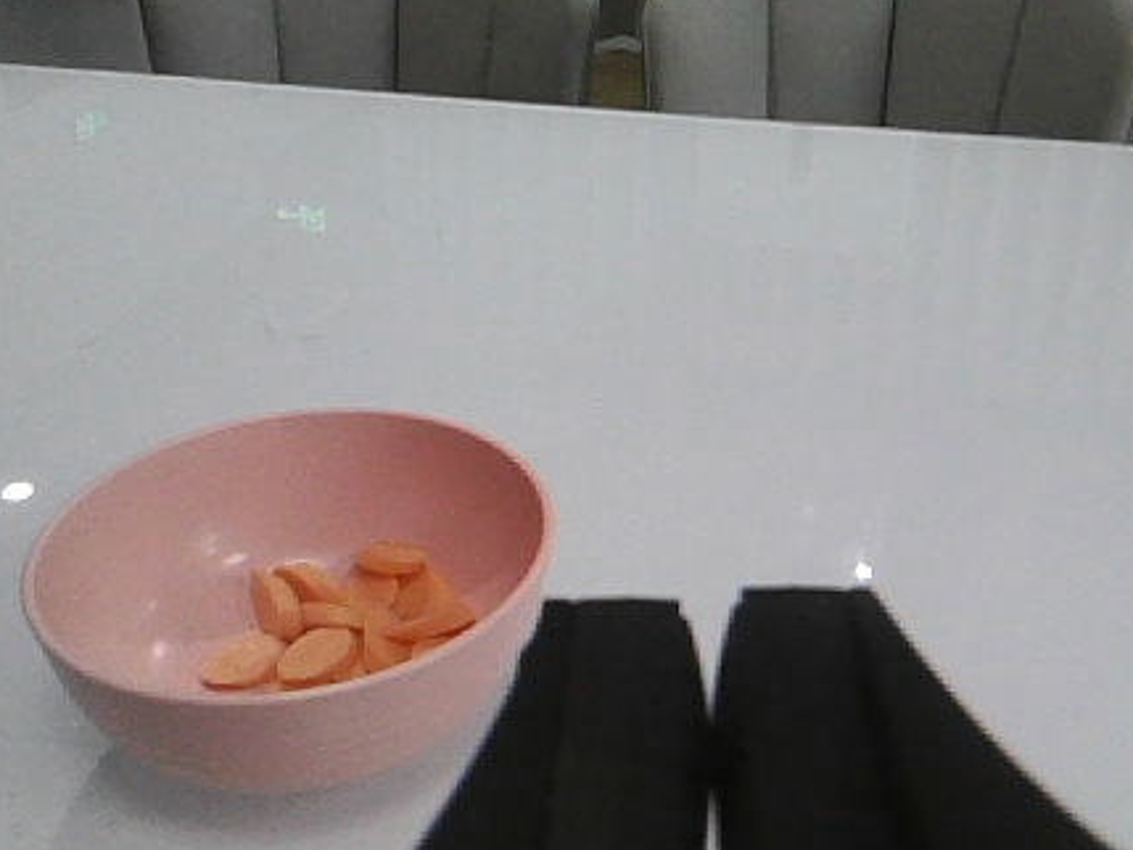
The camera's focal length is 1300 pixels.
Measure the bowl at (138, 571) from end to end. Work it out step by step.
Real size ≈ 12.6 cm
Edge pixels: (61, 677), (549, 515)
Size in the image = √((549 − 61)² + (677 − 515)²) = 514 px
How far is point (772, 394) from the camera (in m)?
0.55
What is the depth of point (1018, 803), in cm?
8.3
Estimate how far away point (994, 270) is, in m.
0.67
